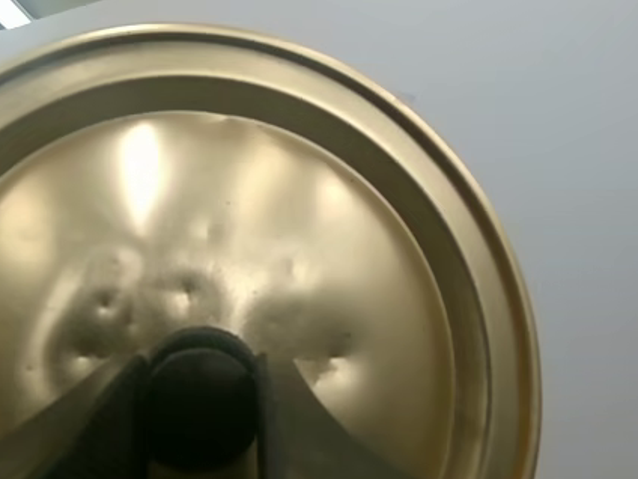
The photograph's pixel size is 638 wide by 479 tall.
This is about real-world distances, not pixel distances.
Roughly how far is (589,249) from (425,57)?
17.6cm

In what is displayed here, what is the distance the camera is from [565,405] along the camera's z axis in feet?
1.406

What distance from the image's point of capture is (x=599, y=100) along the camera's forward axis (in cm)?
42.4

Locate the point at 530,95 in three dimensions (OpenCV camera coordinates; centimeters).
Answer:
(14.6, -10.0, 42.1)

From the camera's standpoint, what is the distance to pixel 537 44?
1.384ft

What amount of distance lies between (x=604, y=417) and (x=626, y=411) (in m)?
0.017

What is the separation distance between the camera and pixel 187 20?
1.325 ft

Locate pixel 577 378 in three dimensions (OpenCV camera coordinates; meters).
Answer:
(0.180, 0.098, 0.428)

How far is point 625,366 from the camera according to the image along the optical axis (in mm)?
431

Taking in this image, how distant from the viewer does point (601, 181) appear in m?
0.424

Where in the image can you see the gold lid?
[151, 252]

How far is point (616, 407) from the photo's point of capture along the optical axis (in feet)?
1.419

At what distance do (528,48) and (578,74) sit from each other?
39 millimetres

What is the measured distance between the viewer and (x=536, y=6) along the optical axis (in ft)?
1.387

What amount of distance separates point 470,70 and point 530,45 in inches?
1.81
